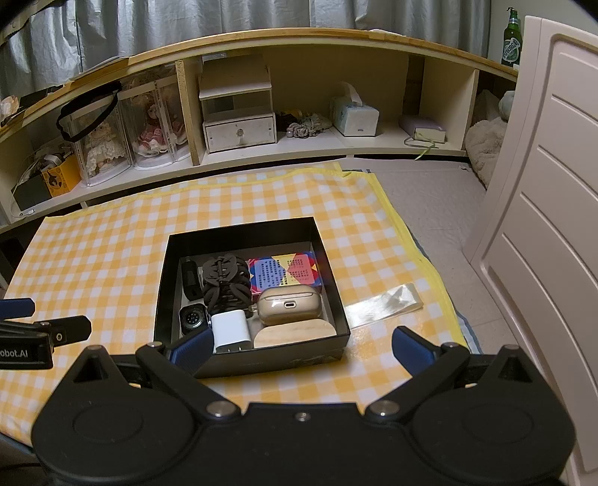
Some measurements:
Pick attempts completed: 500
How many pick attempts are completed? 500 pick attempts
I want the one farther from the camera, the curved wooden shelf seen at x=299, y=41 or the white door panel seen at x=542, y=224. the curved wooden shelf
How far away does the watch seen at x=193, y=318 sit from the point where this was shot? 31.7 cm
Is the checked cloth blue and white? No, the checked cloth is yellow and white.
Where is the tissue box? The tissue box is on the shelf at the back.
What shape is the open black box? Rectangular
